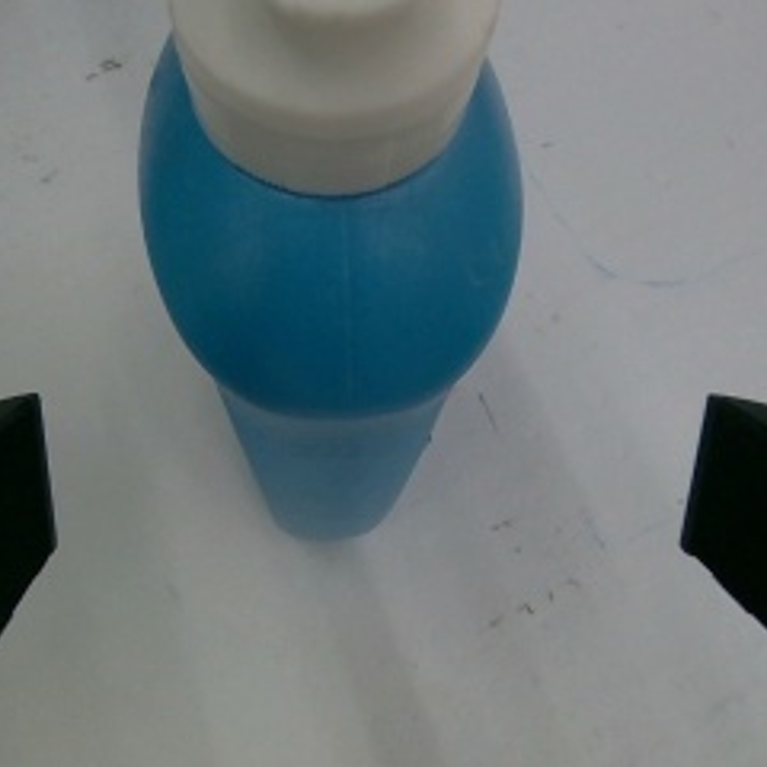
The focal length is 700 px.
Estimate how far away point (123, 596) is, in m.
0.23
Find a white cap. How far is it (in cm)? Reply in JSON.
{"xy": [333, 81], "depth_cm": 6.1}
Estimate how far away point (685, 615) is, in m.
0.23
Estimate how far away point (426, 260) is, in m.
0.08
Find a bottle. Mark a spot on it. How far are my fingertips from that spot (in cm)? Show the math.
Where the fingertips would meet: at (357, 423), depth: about 11.2 cm
Bottle: at (330, 167), depth: about 7.1 cm
Ahead = object depth - fingertip depth = 7.1 - 11.2 = -4.1 cm
Right of the fingertips: about -0.6 cm
Down from the fingertips: about -2.8 cm
Total distance = sqrt(ahead^2 + right^2 + down^2) = sqrt((-4.1)^2 + (-0.6)^2 + (-2.8)^2) = 5.0 cm
